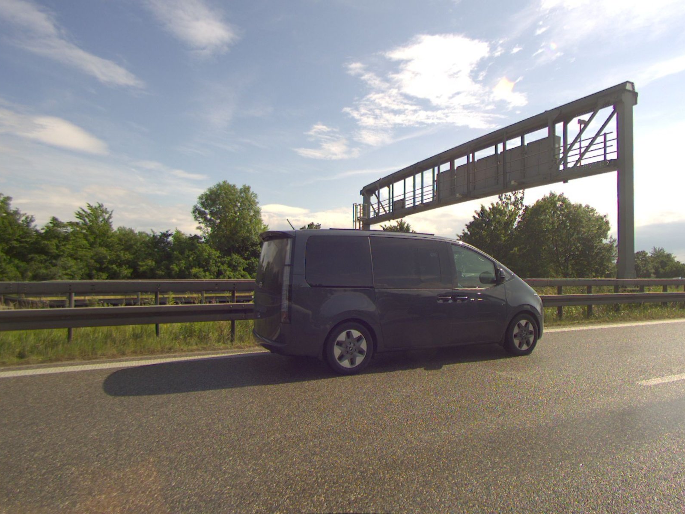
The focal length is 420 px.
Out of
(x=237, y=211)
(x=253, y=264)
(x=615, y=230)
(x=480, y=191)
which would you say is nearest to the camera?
(x=253, y=264)

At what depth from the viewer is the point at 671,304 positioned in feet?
44.9

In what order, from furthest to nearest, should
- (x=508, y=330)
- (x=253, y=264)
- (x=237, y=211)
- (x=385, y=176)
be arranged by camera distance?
(x=237, y=211) > (x=385, y=176) > (x=508, y=330) > (x=253, y=264)

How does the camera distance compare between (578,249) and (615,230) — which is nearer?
(615,230)

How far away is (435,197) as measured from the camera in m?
24.2

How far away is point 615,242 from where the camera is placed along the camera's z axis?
49.4 ft

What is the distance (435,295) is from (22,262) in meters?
32.2

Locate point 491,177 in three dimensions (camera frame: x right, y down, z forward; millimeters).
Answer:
(7752, -3959, 21734)

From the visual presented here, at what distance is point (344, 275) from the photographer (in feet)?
19.3

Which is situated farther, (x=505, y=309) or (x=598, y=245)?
(x=598, y=245)

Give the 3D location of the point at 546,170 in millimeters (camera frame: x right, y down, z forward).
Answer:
(8590, -3489, 17564)

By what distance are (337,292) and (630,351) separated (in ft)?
17.3

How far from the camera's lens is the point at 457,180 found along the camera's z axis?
24242 mm

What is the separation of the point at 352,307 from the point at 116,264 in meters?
29.4

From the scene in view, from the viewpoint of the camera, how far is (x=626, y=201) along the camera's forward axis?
1502 centimetres

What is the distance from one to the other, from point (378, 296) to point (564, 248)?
5416 cm

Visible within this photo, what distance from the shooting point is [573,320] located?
11.3 m

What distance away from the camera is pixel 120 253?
99.9 ft

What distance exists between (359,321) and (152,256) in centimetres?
2904

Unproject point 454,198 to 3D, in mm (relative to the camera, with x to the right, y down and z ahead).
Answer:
(6313, -3145, 23713)

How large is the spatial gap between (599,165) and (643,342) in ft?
32.4

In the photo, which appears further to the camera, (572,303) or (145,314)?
(572,303)

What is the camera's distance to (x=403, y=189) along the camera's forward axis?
29343 millimetres
